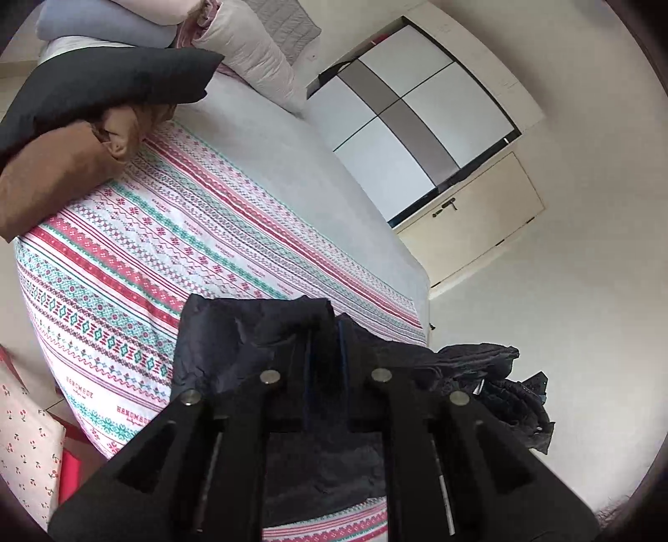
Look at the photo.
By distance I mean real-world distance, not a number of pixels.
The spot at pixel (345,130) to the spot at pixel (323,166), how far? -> 1.389m
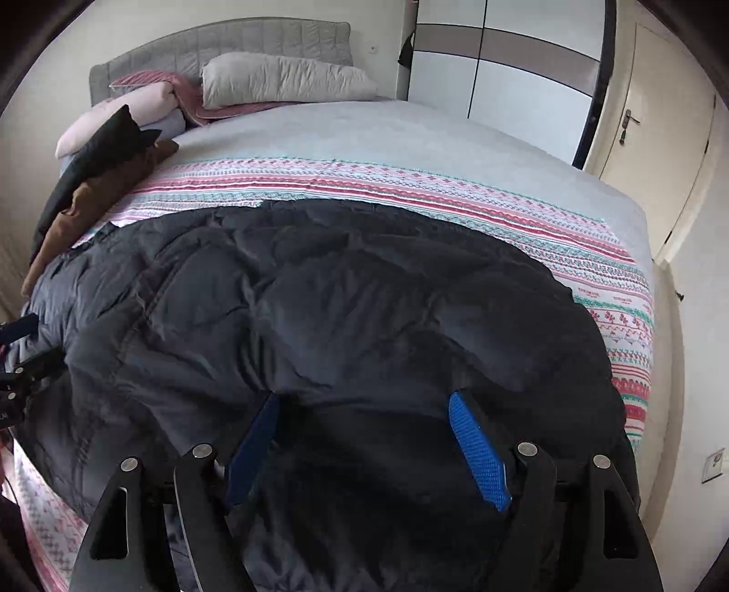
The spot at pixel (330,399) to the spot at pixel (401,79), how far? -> 2.767m
